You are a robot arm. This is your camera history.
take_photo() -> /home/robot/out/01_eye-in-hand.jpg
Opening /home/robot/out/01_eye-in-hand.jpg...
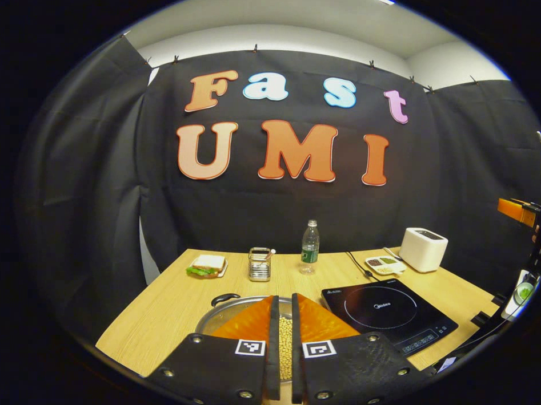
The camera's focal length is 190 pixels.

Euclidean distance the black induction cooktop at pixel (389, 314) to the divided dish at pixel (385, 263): 0.40 m.
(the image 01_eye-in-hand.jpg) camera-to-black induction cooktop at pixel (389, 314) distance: 0.29 m.
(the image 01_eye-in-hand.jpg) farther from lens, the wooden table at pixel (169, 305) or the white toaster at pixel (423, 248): The white toaster.
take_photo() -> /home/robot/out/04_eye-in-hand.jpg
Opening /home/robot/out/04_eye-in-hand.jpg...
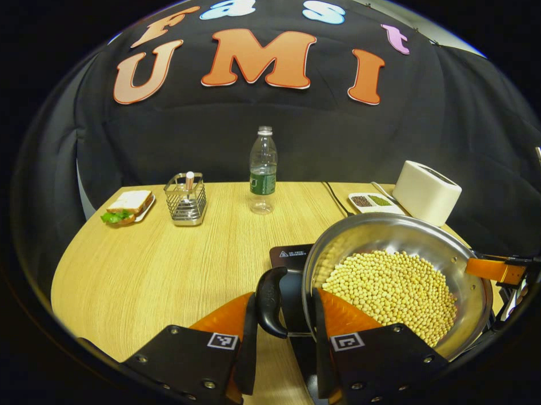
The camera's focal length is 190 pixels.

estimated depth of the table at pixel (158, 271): 0.28 m.
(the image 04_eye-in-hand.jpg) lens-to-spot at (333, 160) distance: 0.74 m.
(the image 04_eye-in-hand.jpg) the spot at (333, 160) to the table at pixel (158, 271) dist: 0.76 m.
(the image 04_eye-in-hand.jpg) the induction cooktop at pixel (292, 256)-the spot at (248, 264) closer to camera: The induction cooktop at pixel (292, 256).
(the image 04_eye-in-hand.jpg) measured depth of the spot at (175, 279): 0.27 m.
